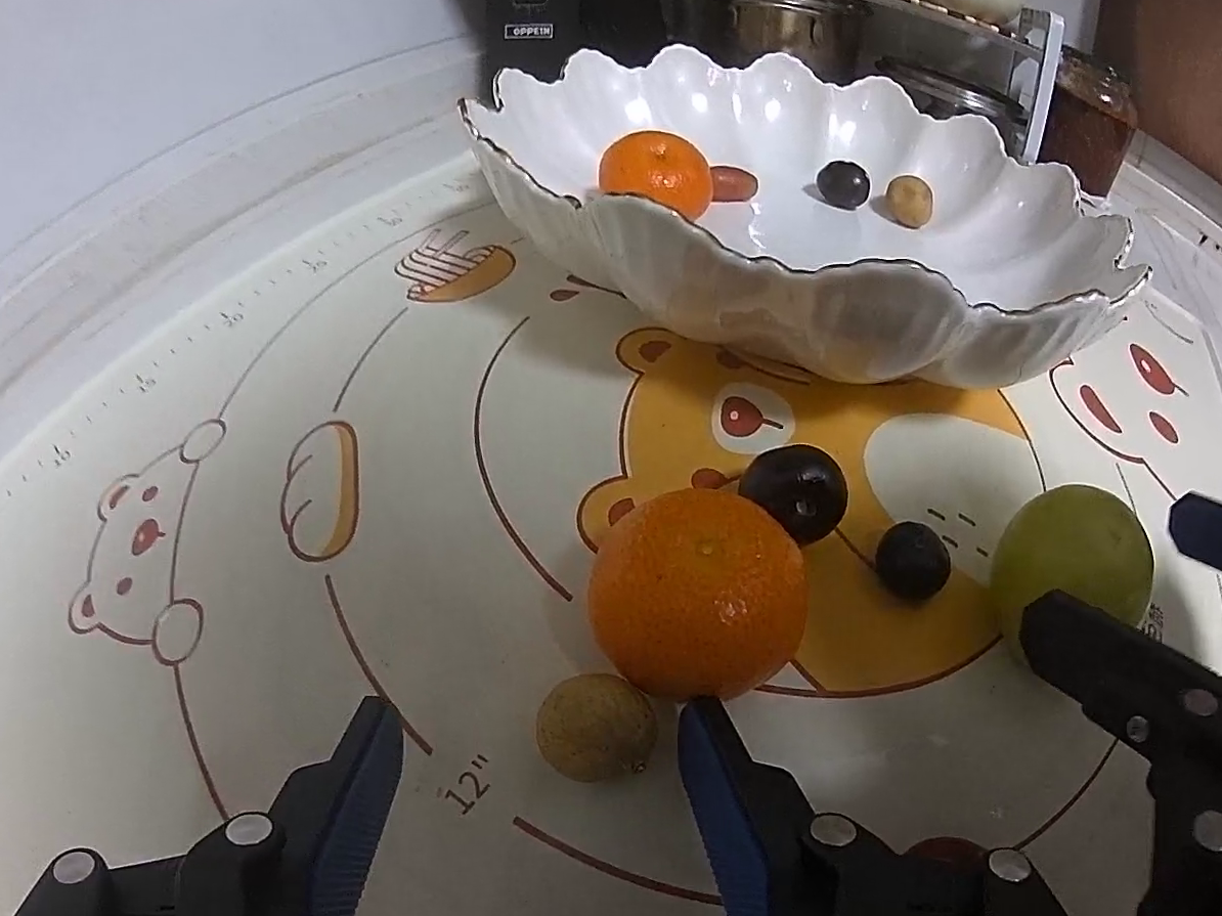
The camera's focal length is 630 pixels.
Q1. How wide must the gripper open to fit around the small brown round fruit at (x=595, y=724)?
a. 0.4 cm b. 2.3 cm c. 1.3 cm d. 0.7 cm
A1. b. 2.3 cm

Q2. Tell me the distance between the small brown round fruit at (x=595, y=724) and the mandarin at (x=697, y=590).
a. 3.1 cm b. 1.8 cm
A2. a. 3.1 cm

